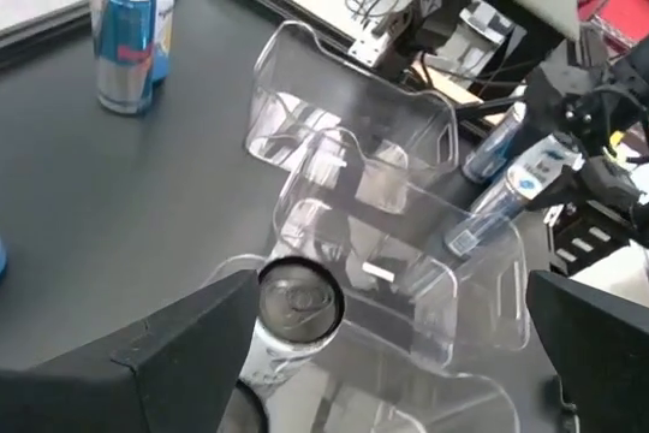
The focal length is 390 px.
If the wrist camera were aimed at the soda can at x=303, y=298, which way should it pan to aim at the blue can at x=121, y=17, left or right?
left

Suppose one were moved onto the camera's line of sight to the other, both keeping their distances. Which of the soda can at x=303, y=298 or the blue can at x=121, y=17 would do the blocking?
the soda can

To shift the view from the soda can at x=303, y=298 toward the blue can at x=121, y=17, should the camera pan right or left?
left

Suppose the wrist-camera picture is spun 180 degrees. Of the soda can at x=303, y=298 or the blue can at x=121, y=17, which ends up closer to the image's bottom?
the blue can

